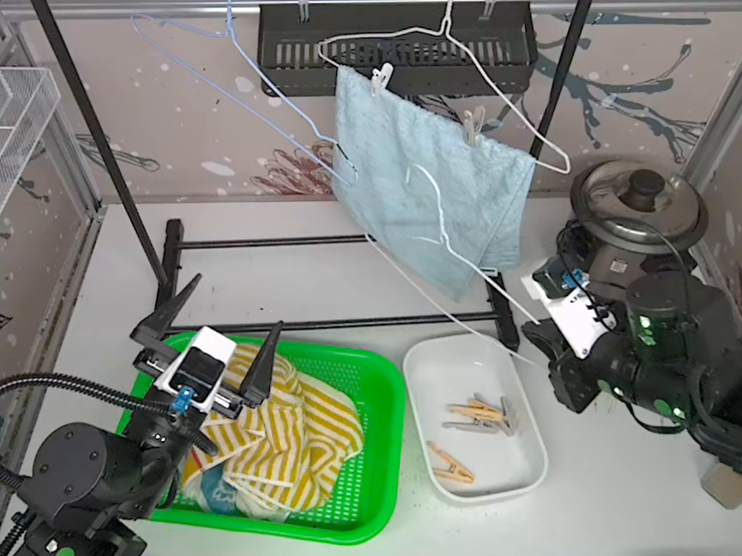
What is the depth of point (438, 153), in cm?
85.2
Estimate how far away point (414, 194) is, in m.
0.946
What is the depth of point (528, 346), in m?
1.011
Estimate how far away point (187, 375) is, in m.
0.463
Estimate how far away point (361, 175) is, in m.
0.967
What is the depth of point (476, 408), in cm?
94.2
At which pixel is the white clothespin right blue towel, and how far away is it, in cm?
(473, 124), 76.3 cm
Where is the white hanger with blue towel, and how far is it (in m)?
(565, 167), 0.732 m
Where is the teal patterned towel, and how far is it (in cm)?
(213, 479), 86.0 cm
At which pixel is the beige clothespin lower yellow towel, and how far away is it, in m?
(453, 469), 0.877 m
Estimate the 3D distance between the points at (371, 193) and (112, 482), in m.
0.629
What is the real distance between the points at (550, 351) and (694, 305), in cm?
20.5
